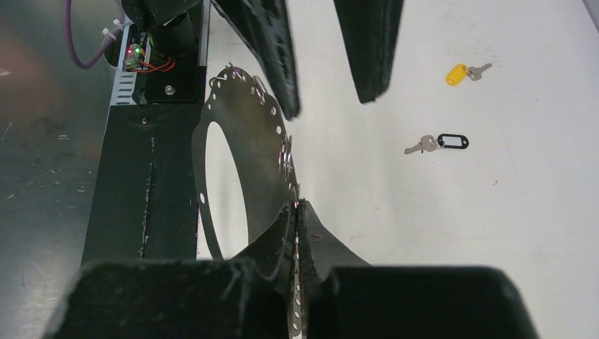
direct distance pixel [206, 87]–pixel [133, 25] (cm) = 16.1
pixel [133, 25] depth estimate (cm) = 46.7
range pixel [462, 137] to pixel [58, 32] (cm) = 62.6
camera range to pixel [206, 87] (cm) = 44.2
pixel [58, 32] to pixel [176, 193] depth separation (cm) = 6.6
pixel [462, 137] camera distance (cm) = 45.5
